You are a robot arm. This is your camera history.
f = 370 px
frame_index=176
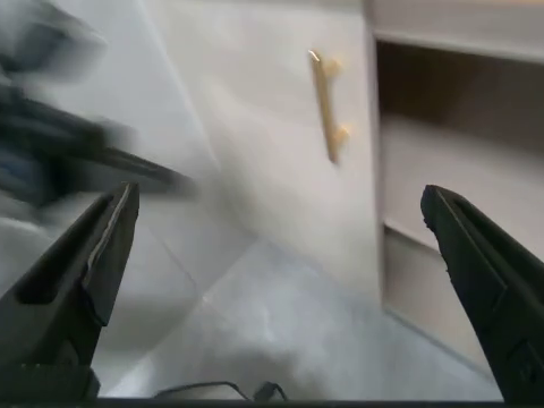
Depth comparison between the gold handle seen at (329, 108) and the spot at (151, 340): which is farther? I think the spot at (151, 340).
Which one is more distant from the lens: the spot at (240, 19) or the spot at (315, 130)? The spot at (315, 130) is farther.
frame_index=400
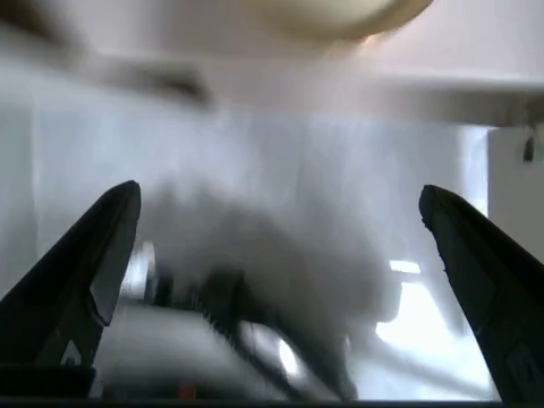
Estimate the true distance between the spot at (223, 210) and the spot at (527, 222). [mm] It's about 460 millimetres.
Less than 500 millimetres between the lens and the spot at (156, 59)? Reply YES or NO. YES
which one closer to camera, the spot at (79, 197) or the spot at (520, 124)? The spot at (520, 124) is closer to the camera.
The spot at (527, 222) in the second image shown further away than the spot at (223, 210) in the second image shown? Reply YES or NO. NO
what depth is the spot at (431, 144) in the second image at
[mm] It's 600 millimetres away.
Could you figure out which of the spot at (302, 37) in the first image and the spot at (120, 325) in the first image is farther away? the spot at (120, 325) in the first image
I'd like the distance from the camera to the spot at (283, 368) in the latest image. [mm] 467 millimetres from the camera.
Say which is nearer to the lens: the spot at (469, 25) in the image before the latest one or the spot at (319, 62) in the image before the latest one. That's the spot at (469, 25) in the image before the latest one.
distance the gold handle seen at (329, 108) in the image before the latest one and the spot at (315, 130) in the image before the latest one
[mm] 80 millimetres or so.
